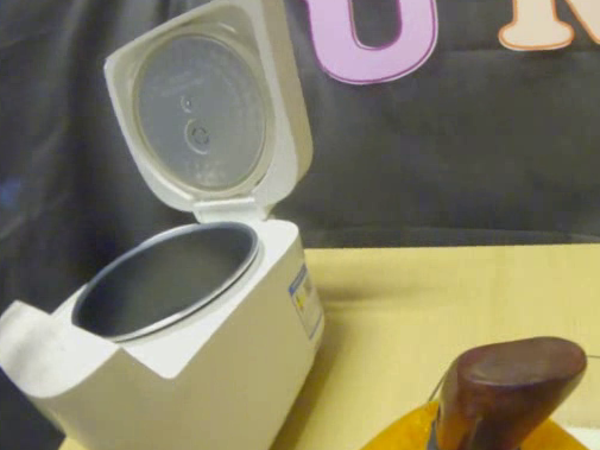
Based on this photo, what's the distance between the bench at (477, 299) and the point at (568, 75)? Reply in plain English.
Close to 0.413 m.
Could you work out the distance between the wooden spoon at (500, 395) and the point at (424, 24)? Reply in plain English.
Around 0.644 m, point to point.
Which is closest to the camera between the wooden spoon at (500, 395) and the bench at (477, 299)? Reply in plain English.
That's the wooden spoon.
